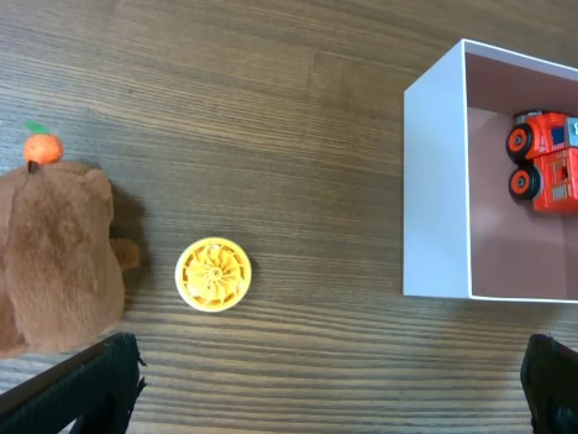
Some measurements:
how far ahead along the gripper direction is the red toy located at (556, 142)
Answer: Approx. 278 mm.
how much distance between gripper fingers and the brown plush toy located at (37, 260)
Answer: Approx. 179 mm.
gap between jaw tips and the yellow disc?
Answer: Approx. 197 mm.
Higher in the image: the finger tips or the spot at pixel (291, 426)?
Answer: The finger tips.
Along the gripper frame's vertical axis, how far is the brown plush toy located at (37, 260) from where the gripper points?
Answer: 36 mm down.
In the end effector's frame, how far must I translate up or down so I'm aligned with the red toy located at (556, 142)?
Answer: 29 mm down.
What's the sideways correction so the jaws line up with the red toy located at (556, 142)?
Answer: 200 mm right.
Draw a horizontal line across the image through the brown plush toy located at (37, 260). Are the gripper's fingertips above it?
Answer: No.
